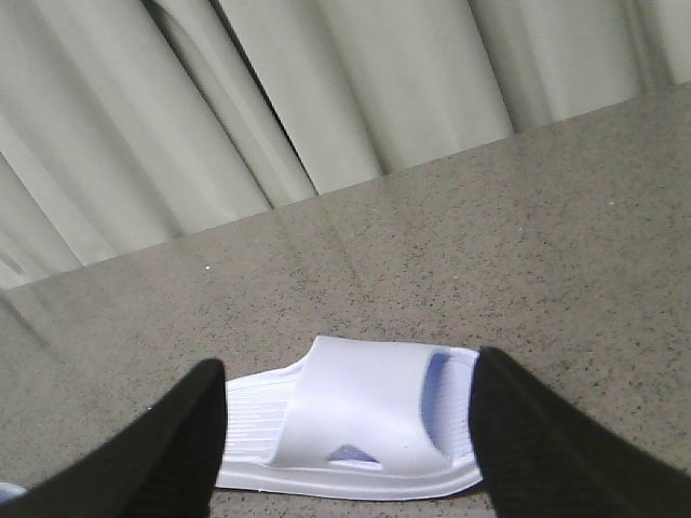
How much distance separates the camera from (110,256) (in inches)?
33.78

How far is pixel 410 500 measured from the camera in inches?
11.51

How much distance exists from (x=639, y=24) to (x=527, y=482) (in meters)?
0.618

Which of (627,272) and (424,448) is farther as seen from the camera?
(627,272)

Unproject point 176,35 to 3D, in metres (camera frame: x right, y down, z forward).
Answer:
(-0.213, -0.261, 0.654)

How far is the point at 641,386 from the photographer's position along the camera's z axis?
0.291 metres

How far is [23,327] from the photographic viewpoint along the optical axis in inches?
29.99

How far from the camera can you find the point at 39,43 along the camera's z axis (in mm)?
689

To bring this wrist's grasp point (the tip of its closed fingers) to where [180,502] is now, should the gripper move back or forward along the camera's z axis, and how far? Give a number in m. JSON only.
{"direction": "back", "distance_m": 0.033}

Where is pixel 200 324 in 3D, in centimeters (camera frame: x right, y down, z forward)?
(-15.7, 8.0, 55.6)

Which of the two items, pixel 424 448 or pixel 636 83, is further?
pixel 636 83

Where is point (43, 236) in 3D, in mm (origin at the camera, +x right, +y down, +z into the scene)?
(-495, -18, 862)

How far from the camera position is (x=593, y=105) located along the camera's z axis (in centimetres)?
60.4

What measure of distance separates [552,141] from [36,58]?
25.70 inches

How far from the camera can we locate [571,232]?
430 millimetres

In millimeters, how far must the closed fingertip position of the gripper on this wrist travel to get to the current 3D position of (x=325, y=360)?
212

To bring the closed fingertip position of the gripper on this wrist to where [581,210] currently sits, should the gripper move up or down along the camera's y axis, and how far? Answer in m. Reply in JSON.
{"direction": "up", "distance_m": 0.063}

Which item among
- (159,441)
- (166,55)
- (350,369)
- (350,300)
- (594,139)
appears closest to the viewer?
(159,441)

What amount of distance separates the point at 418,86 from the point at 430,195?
5.53 inches

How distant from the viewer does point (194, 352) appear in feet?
1.679

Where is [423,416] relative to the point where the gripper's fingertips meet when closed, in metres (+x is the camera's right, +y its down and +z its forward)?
(0.040, 0.060, 0.172)

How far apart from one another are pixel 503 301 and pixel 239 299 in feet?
0.955

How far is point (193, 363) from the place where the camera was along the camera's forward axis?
1.634ft

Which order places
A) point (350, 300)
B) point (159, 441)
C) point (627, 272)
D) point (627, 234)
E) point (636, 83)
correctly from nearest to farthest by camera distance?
point (159, 441)
point (627, 272)
point (627, 234)
point (350, 300)
point (636, 83)

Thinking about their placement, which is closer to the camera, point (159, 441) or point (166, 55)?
point (159, 441)

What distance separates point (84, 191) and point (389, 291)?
1.802 feet

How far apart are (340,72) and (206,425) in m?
0.601
